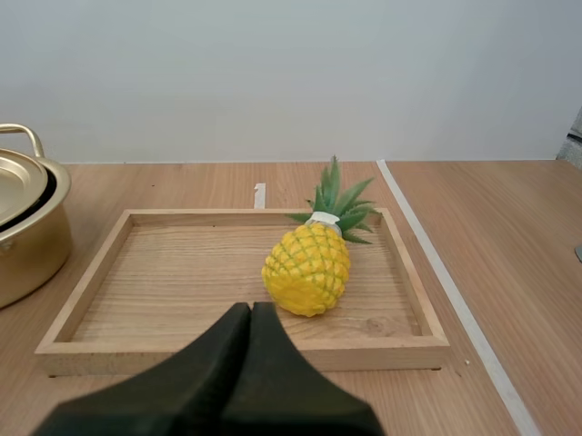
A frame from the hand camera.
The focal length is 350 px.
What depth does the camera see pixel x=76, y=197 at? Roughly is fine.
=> About 0.41 m.
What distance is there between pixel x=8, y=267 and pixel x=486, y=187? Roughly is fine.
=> About 0.49 m.
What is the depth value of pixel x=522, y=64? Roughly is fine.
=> About 0.42 m.
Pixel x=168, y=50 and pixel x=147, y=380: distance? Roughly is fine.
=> About 0.42 m.
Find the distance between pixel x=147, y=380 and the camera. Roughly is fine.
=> About 0.06 m.
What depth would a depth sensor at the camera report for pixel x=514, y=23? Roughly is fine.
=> About 0.40 m.
